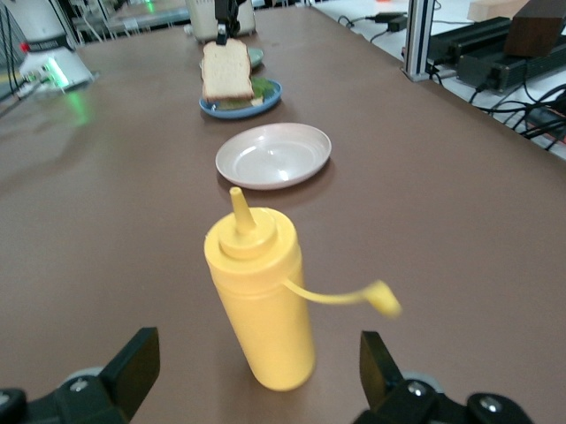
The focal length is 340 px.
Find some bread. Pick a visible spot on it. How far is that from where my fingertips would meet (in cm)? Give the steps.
Where the fingertips would meet: at (262, 338), depth ≈ 16.4 cm
Bread: at (226, 66), depth ≈ 73.8 cm
Ahead = object depth - fingertip depth = 73.8 - 16.4 = 57.4 cm
Right of the fingertips ≈ -11.6 cm
Down from the fingertips ≈ -37.8 cm
Straight-line distance = √(ahead² + right² + down²) = √(57.4² + (-11.6)² + (-37.8)²) = 69.7 cm
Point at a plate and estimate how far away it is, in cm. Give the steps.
Position in the image: (271, 156)
Edge pixels: (216, 168), (331, 145)
Apparent span = √((331 - 216)² + (168 - 145)²) = 117 px
Physical span ≈ 19.6 cm
Depth = focal length · physical span / apparent span = 340 · 19.6 / 117 = 57.0 cm
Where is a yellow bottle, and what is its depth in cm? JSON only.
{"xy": [252, 251], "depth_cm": 20.4}
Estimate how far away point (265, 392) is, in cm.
30.5
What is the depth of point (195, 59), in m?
1.191
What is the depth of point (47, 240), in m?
0.516
